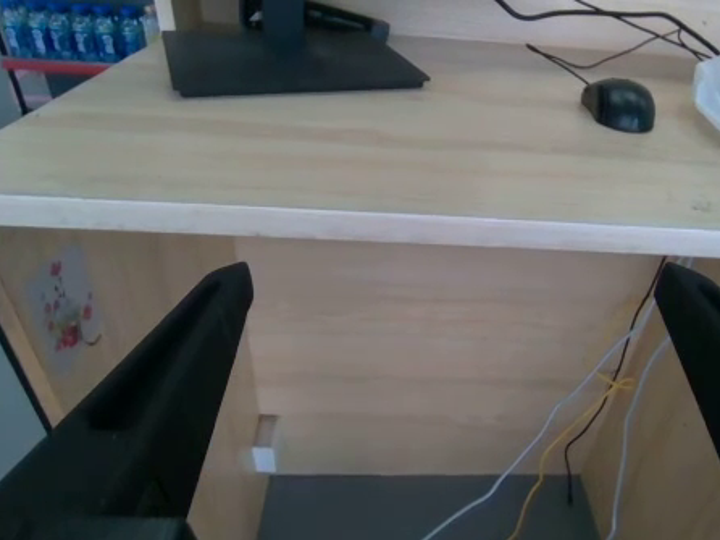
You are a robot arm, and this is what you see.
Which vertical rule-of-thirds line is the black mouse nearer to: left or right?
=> Right
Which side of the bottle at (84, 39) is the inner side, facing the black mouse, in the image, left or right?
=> Right
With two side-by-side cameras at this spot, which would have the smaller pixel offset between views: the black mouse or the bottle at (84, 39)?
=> The bottle
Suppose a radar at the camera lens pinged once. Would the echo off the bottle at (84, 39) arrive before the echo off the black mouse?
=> No
